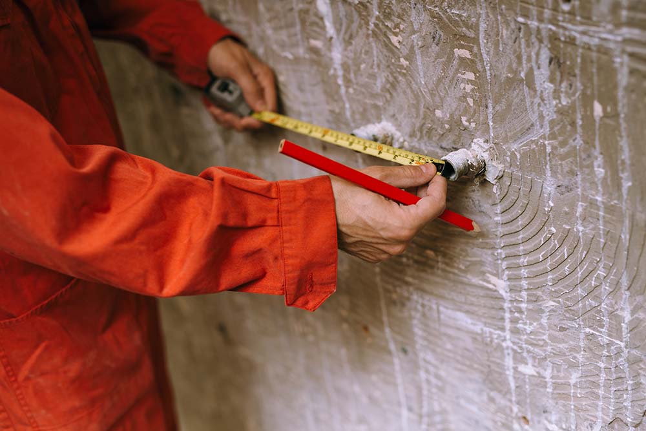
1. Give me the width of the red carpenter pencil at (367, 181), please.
11 millimetres
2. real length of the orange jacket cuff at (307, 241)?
113 millimetres
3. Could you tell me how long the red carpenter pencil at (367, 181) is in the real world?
183 millimetres
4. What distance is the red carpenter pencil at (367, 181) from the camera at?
736 millimetres
